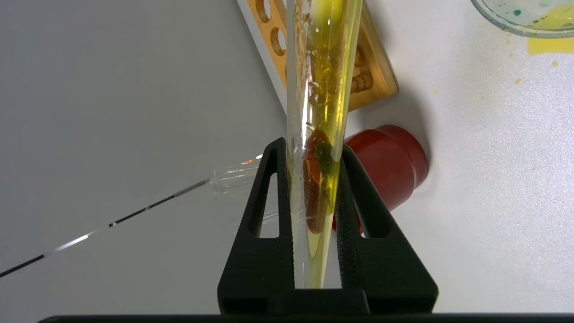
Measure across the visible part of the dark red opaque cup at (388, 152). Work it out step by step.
Physical span ≈ 6.4 cm
Opposite edges: (374, 129), (413, 190)
Span in the image = √((413 - 374)² + (190 - 129)²) = 72 px
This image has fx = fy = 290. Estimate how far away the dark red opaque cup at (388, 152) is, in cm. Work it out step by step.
Distance = focal length × physical span / span in the image = 290 × 6.4 / 72 = 25.8 cm
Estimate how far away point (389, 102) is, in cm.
27.3
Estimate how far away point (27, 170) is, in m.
0.317
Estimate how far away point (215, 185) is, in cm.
40.5
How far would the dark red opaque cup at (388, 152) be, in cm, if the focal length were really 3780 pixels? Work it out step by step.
Distance = focal length × physical span / span in the image = 3780 × 6.4 / 72 = 336.0 cm
